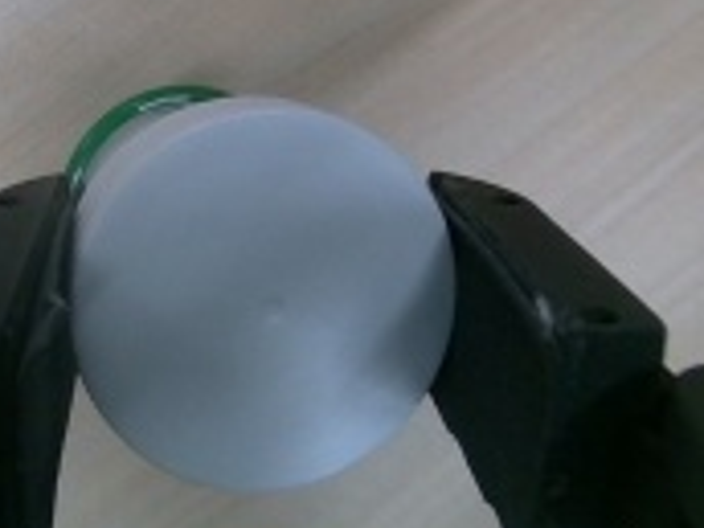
Input: I'm wondering how far the spot at pixel (42, 382) is from the white-capped bottle located at (251, 288). I need it in centimetres.
Output: 2.0 centimeters
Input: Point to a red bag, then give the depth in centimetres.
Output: No red bag in this image
